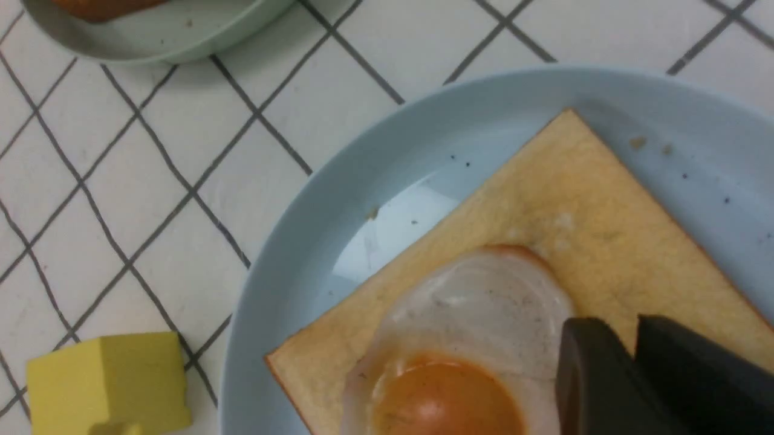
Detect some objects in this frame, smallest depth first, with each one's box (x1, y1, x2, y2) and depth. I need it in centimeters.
fried egg: [341, 246, 573, 435]; 14.6 cm
brown food item: [266, 111, 774, 435]; 14.7 cm
light blue plate: [220, 66, 774, 435]; 14.8 cm
yellow cube: [27, 332, 191, 435]; 18.3 cm
light green bowl: [22, 0, 293, 65]; 22.7 cm

